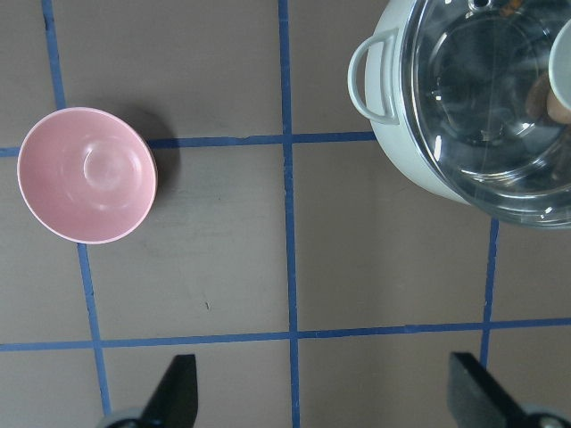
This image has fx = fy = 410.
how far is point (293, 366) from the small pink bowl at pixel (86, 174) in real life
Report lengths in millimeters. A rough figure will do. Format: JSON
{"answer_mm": 332}
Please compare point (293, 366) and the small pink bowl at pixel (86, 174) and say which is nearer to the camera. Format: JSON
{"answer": "small pink bowl at pixel (86, 174)"}
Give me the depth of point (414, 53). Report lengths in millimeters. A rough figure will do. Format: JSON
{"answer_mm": 320}
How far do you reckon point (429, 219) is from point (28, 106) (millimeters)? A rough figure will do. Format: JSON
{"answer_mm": 460}
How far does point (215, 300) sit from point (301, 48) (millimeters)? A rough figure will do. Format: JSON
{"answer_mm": 301}
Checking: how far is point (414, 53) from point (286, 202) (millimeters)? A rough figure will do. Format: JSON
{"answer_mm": 213}
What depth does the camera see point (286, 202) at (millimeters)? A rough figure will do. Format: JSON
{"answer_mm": 470}
